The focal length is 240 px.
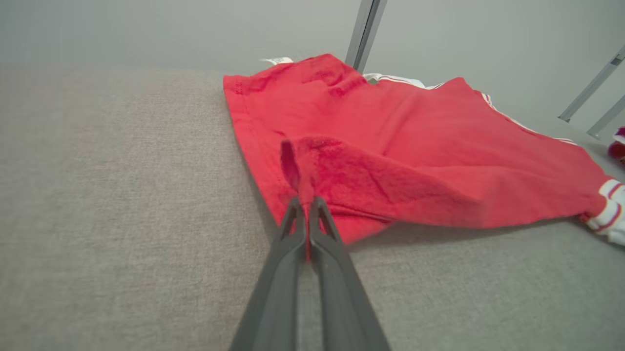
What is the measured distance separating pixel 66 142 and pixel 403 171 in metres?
0.23

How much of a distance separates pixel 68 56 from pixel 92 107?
18.59 inches

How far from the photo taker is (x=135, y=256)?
11.7cm

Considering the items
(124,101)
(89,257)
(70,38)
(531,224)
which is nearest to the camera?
(89,257)

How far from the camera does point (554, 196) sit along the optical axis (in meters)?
0.20

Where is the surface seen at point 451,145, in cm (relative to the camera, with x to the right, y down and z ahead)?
(13.0, -3.8, 22.3)

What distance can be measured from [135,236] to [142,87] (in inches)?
7.60

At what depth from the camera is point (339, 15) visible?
550 millimetres

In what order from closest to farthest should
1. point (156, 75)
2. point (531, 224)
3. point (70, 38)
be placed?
1. point (531, 224)
2. point (156, 75)
3. point (70, 38)

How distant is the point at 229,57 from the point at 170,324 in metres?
0.60

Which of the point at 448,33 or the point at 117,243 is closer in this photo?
the point at 117,243

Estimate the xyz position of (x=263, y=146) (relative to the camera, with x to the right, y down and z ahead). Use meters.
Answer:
(-0.037, -0.030, 0.184)

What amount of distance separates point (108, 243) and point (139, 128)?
0.11 metres

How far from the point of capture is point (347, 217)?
0.443ft

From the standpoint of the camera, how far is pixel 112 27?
0.46 m

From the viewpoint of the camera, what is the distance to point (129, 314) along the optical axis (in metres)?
0.10

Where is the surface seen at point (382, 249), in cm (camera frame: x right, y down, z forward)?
(4.3, 3.9, 14.7)

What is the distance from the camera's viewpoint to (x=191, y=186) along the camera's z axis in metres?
0.15

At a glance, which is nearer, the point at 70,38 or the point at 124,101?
the point at 124,101

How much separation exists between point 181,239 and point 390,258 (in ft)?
0.39

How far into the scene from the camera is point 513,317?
134mm

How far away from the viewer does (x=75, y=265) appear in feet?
0.35

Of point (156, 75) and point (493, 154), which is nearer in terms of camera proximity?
point (493, 154)
